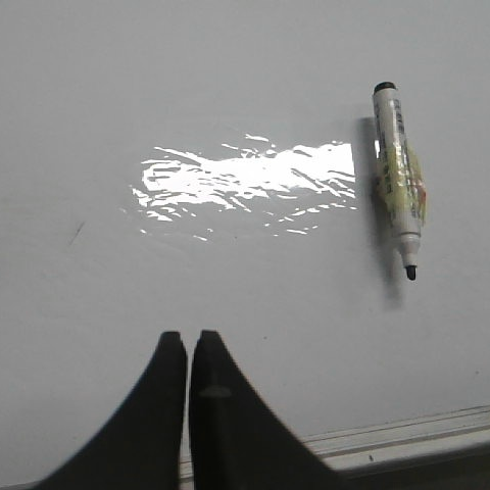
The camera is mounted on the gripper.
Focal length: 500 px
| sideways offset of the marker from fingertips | 12.4 centimetres to the right |
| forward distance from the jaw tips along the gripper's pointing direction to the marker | 18.1 centimetres |
